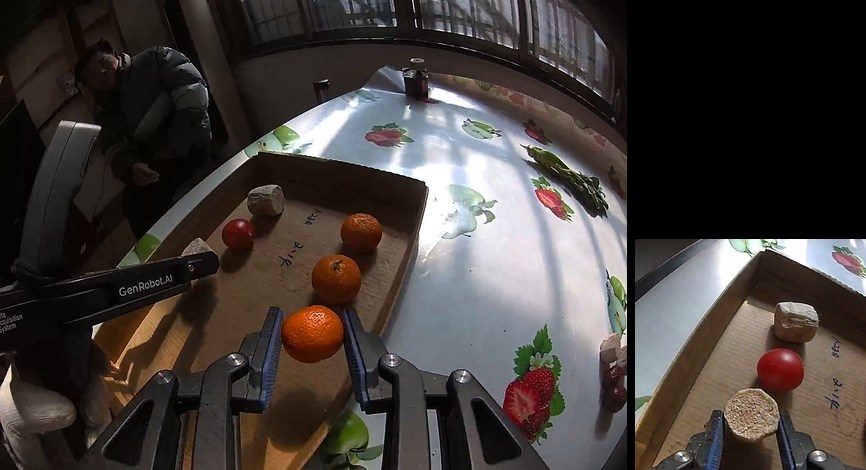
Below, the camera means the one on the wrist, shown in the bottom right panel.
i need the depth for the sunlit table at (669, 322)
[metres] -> 0.150 metres
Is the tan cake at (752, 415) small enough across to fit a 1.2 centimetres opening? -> no
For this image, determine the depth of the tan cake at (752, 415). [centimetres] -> 10.9 centimetres
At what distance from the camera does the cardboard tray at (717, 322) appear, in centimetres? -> 15.2 centimetres
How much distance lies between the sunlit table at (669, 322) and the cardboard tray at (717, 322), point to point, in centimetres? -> 3.8 centimetres
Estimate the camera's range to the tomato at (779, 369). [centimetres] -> 13.6 centimetres
